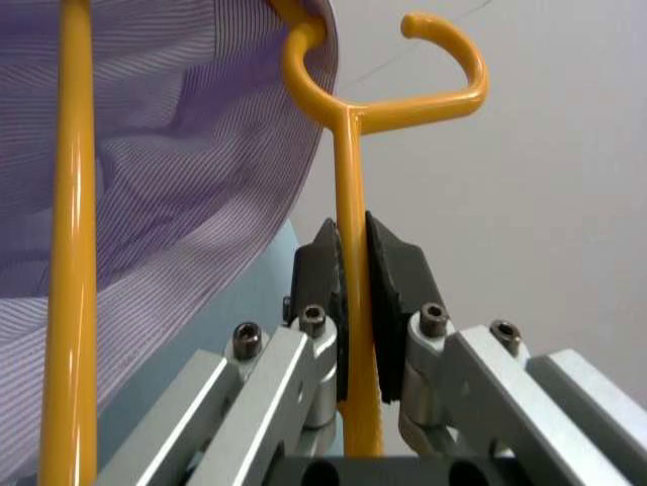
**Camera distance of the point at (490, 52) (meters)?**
0.661 m

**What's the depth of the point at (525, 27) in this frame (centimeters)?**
66.6 cm

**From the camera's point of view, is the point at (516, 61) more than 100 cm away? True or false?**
False

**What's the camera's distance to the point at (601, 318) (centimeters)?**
59.1 cm

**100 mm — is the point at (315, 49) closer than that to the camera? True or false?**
False

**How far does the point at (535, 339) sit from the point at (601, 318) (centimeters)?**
12.7 cm

